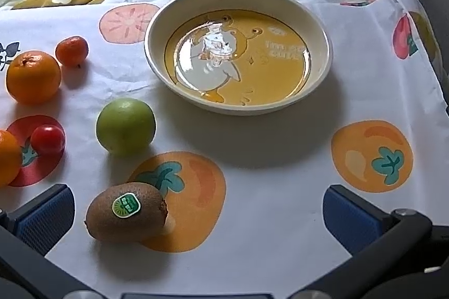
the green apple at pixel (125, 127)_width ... 5.3 centimeters
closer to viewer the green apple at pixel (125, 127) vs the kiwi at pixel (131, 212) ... the kiwi
